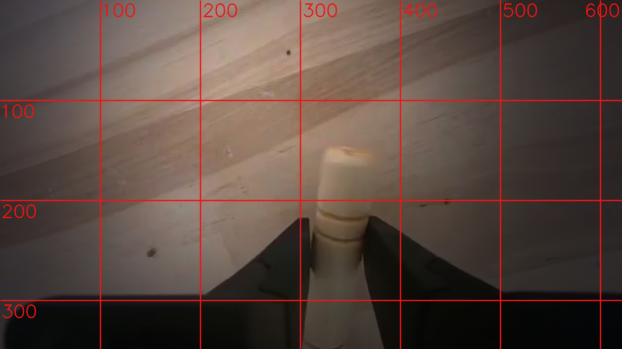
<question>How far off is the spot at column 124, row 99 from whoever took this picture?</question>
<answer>4.4 inches</answer>
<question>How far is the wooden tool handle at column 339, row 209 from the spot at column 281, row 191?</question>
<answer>1.1 inches</answer>
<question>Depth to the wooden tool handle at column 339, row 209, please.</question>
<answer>3.7 inches</answer>
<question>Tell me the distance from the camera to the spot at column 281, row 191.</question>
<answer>4.5 inches</answer>
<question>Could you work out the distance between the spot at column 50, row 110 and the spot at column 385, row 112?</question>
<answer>4.8 inches</answer>
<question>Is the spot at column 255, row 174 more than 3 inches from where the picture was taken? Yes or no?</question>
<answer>Yes</answer>
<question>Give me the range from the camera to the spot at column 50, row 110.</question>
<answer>4.6 inches</answer>
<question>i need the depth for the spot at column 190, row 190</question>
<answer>4.6 inches</answer>
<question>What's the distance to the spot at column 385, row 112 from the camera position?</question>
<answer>4.2 inches</answer>
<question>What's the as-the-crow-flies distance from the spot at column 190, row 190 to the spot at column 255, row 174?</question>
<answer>1.0 inches</answer>
